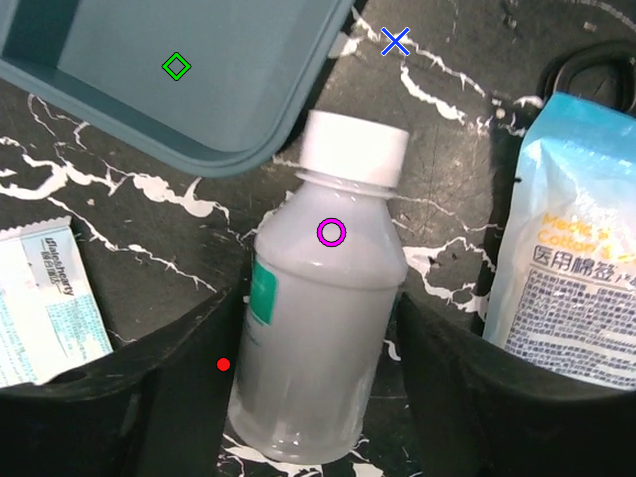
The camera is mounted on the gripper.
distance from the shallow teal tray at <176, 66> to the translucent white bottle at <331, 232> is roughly 8 cm
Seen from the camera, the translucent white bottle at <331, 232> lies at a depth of 11 cm.
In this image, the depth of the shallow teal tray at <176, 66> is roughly 14 cm.
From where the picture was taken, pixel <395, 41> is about 14 cm away.
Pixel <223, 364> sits 12 cm from the camera.
